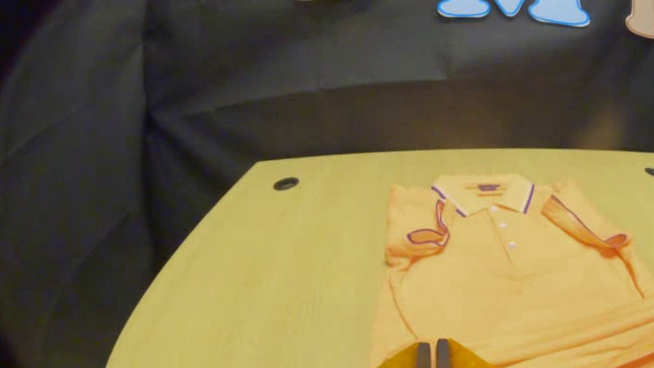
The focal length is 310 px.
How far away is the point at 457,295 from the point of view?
296mm

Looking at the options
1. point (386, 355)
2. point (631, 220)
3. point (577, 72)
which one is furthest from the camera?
point (577, 72)

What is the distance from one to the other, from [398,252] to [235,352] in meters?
0.244

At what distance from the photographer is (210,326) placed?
1.105 feet

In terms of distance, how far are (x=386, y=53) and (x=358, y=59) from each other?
68 mm

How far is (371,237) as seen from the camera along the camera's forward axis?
1.440 ft

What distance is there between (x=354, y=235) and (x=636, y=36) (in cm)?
89.0

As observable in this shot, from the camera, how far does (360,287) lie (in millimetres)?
350

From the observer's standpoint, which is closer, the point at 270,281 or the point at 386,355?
the point at 386,355

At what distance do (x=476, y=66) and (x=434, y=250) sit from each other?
1.717 feet

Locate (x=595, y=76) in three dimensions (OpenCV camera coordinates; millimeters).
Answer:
(616, -337, 491)

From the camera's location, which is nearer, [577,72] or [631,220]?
[631,220]

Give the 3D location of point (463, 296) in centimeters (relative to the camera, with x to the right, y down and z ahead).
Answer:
(14.5, 14.3, 29.0)

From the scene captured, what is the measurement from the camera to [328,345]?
0.280 metres

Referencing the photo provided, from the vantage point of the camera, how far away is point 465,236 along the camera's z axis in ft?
1.265

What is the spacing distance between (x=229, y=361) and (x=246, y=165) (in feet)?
2.308

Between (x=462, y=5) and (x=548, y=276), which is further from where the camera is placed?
(x=462, y=5)

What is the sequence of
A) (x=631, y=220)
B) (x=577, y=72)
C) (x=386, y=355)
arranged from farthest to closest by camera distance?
(x=577, y=72)
(x=631, y=220)
(x=386, y=355)

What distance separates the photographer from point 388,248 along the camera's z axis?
363 mm

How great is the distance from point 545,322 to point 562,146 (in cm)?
61.0

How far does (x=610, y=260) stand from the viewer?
25.4cm

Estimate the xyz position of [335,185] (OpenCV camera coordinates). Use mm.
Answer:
(16, 3, 633)

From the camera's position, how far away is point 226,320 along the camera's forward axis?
34.2cm
